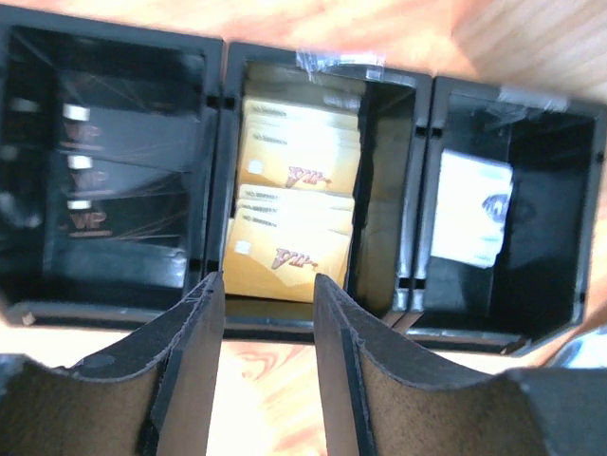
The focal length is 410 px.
(1) the depth at the spot at (577, 71)?
Solution: 10.7 inches
(2) how far away is the spot at (594, 28) from the camera in this shot
Solution: 9.7 inches
(3) Report the depth value at the spot at (251, 404).
Solution: 12.2 inches
(4) Estimate the distance that separates the spot at (308, 128) and the spot at (251, 404).
Solution: 8.3 inches
